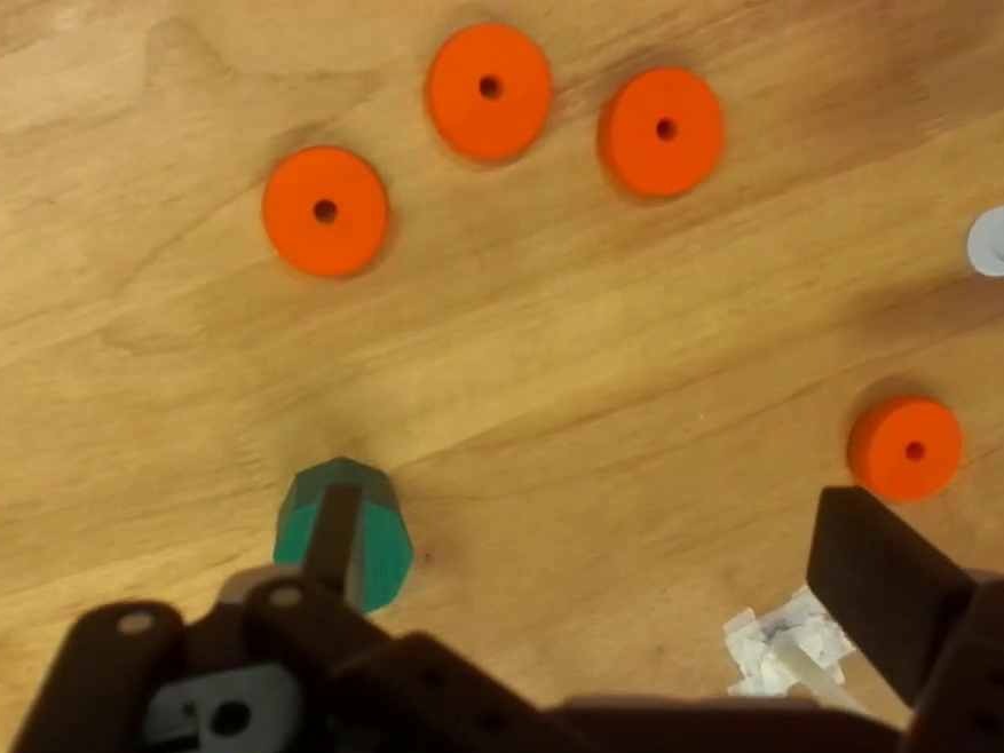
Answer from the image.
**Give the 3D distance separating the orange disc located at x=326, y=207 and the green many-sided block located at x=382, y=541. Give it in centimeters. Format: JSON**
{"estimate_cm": 9.9}

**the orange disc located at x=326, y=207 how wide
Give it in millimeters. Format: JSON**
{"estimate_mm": 36}

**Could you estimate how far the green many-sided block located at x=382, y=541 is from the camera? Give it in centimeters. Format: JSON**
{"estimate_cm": 23.6}

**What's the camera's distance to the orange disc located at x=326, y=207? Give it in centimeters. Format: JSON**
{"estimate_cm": 24.8}

